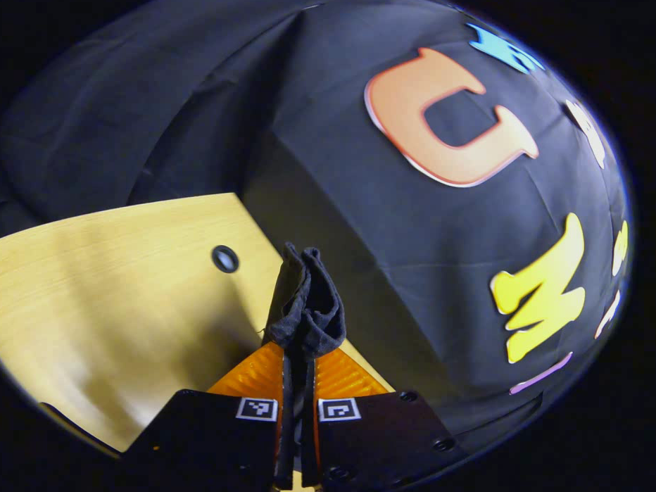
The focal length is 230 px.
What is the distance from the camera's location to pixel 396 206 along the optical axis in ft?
1.12

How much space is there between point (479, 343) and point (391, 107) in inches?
21.57

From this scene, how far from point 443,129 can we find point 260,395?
0.41 m

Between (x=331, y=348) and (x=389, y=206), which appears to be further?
(x=389, y=206)

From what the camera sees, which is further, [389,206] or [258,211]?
[258,211]

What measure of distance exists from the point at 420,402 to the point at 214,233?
0.39 metres

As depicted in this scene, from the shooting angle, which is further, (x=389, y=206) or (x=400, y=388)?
(x=400, y=388)

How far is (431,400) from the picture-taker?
1.556ft

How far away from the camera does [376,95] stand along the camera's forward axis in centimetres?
28.9

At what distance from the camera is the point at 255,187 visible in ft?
1.38

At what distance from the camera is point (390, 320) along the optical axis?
1.363ft

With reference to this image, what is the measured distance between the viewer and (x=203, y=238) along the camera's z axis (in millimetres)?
326

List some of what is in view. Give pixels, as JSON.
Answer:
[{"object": "bunched cuffs", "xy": [306, 301]}]

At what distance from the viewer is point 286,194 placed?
15.52 inches

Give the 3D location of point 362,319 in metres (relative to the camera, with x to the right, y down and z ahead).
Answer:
(0.074, 0.172, 0.442)

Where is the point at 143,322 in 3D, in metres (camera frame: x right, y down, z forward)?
(-0.200, 0.098, 0.173)

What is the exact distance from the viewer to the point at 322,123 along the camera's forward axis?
326 mm

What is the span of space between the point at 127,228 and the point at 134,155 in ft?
1.07
